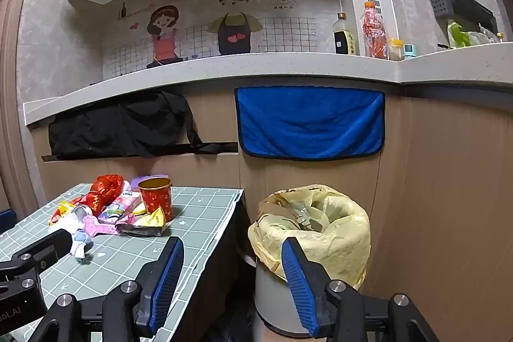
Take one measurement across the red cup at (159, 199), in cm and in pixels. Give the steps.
True size ~ 5.8 cm
Edges: (142, 200), (171, 199)
Size in pixels = sqrt((171 - 142)**2 + (200 - 199)**2) = 29 px
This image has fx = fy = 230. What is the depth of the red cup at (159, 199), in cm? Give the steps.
Distance = focal length * true size / size in pixels = 230 * 5.8 / 29 = 46.0 cm
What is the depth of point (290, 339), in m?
0.442
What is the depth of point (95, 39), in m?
1.014
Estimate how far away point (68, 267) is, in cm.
30.8
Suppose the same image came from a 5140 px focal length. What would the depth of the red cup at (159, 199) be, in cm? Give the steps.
Distance = focal length * true size / size in pixels = 5140 * 5.8 / 29 = 1028.0 cm
